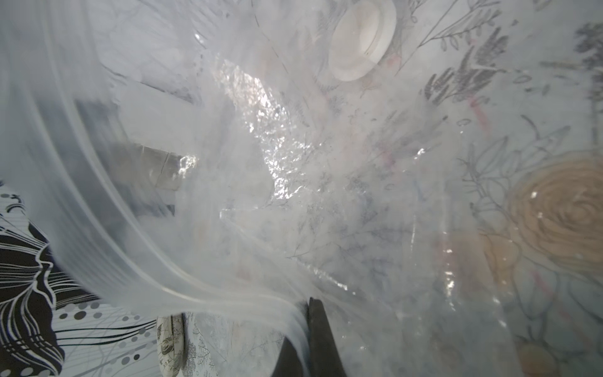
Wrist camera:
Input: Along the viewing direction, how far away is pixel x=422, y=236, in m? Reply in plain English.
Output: Seen from the camera, pixel x=422, y=236 lies at a depth of 0.116 m.
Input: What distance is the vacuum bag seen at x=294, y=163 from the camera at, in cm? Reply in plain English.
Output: In camera coordinates, the vacuum bag seen at x=294, y=163 has a depth of 20.9 cm.
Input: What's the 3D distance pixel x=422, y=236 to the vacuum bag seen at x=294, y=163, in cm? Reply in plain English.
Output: Pixel x=422, y=236 and the vacuum bag seen at x=294, y=163 are 12.8 cm apart.
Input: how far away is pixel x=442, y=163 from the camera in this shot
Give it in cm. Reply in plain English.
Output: The depth of pixel x=442, y=163 is 11.4 cm.
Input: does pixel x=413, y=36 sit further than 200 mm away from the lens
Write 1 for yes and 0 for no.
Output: 0
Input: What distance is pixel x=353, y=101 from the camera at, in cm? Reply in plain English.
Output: In this image, the depth of pixel x=353, y=101 is roughly 16.5 cm.
